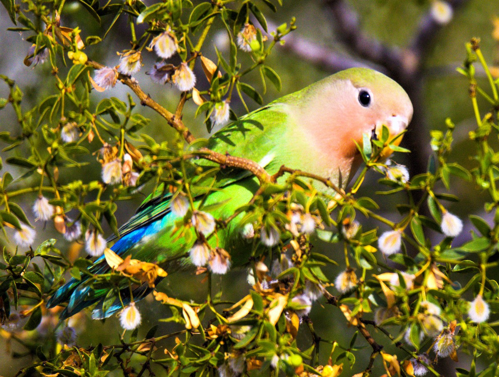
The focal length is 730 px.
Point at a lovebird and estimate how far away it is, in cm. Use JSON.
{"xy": [271, 145], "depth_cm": 30.9}
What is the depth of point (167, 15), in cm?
22.7
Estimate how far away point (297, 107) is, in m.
0.331
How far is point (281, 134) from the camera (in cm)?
31.3
